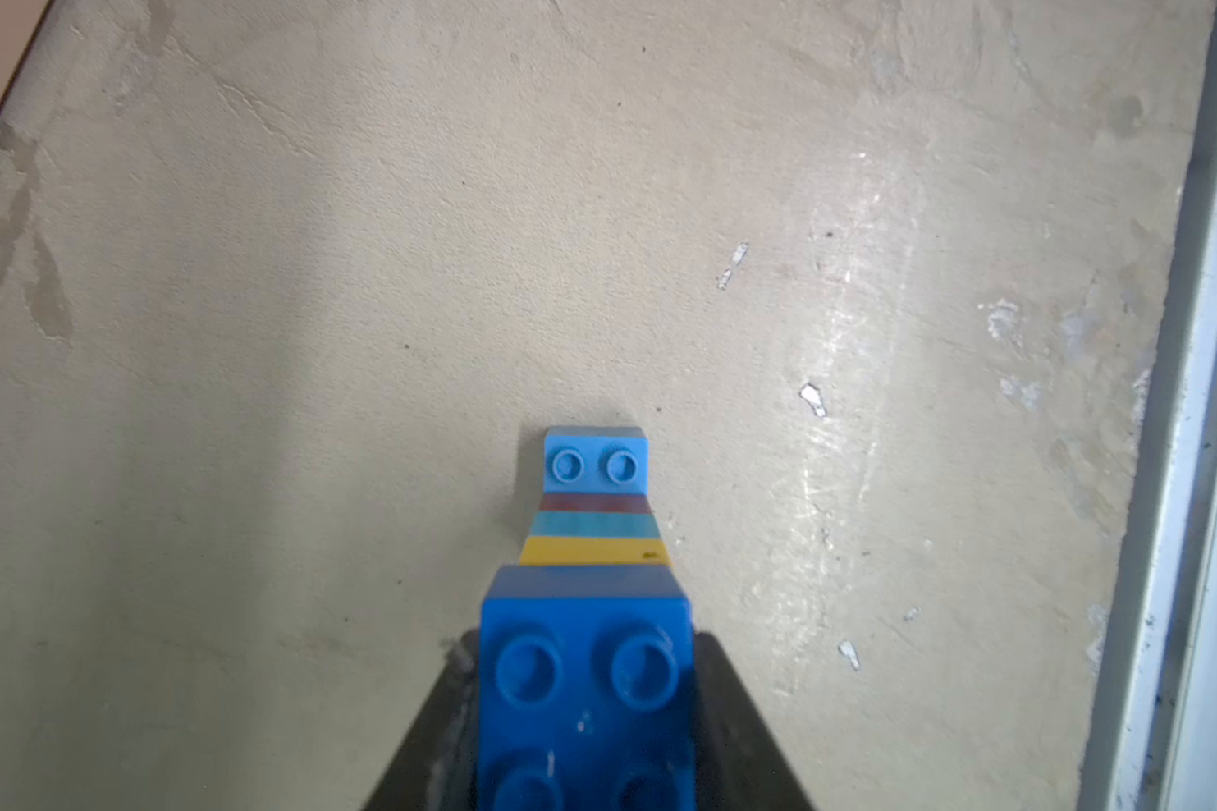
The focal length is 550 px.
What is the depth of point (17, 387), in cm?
18.0
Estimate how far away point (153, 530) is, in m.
0.179
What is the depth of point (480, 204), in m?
0.181
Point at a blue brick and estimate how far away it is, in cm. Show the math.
Location: (584, 634)
Endpoints: (480, 704), (691, 701)
Apparent span = sqrt((691 - 480)^2 + (704 - 701)^2) = 211 px
Actual span ≈ 3.0 cm
Distance from the camera = focal length * actual span / apparent span = 550 * 3.0 / 211 = 7.8 cm
